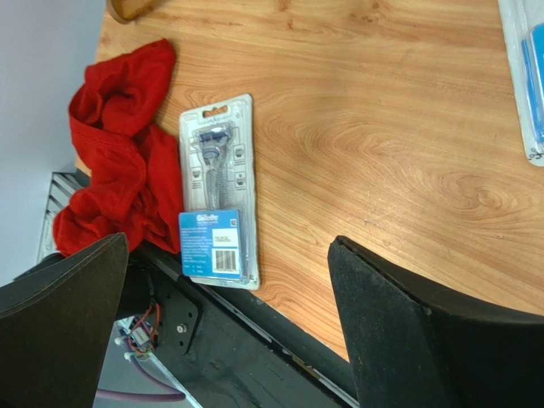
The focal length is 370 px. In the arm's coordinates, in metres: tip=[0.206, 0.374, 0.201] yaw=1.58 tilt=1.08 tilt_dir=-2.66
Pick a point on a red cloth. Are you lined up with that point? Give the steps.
Red cloth: pixel (129, 203)
Spot straight below the gripper: (380, 228)
Gap right in the picture: about -0.248 m
Gap up in the picture: about 0.024 m
Picture right, in the arm's axes = (cos(yaw), sin(yaw)) = (cos(1.58), sin(1.58)) = (-0.009, 1.000)
Picture up, in the arm's axes = (-sin(yaw), cos(yaw)) = (-1.000, -0.009)
Move = gap right * picture right + gap up * picture up = -0.248 * (-0.009, 1.000) + 0.024 * (-1.000, -0.009) = (-0.022, -0.248) m
New position = tip + move = (0.206, 0.374) + (-0.022, -0.248) = (0.184, 0.126) m
Distance to move = sqrt((-0.022)^2 + (-0.248)^2) = 0.249 m
Lined up (within 0.02 m)? 0.249 >= 0.02, so no
